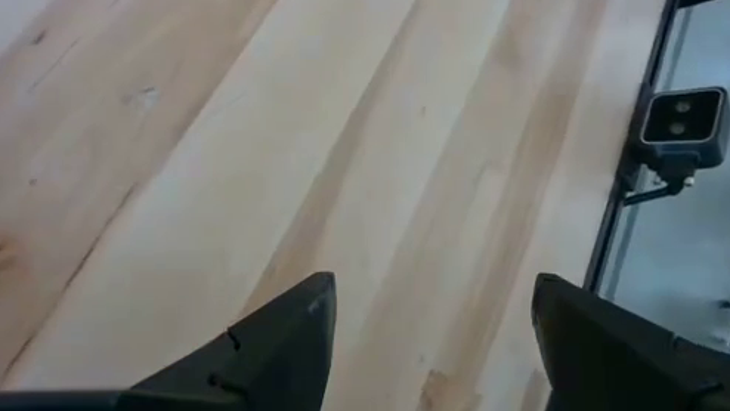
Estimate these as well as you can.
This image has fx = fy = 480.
Q1. camera to point x=538, y=263 distance pls
Measure in centimeters.
A1. The depth is 26.9 cm.

Q2. camera to point x=15, y=126 distance pls
Measure in centimeters.
A2. The depth is 13.2 cm.

Q3. camera to point x=642, y=104 distance pls
Measure in centimeters.
A3. The depth is 33.1 cm.

Q4. camera to point x=613, y=178 distance pls
Measure in centimeters.
A4. The depth is 32.0 cm.

Q5. camera to point x=647, y=39 distance pls
Measure in centimeters.
A5. The depth is 35.0 cm.

Q6. camera to point x=557, y=237 distance pls
Measure in centimeters.
A6. The depth is 28.0 cm.

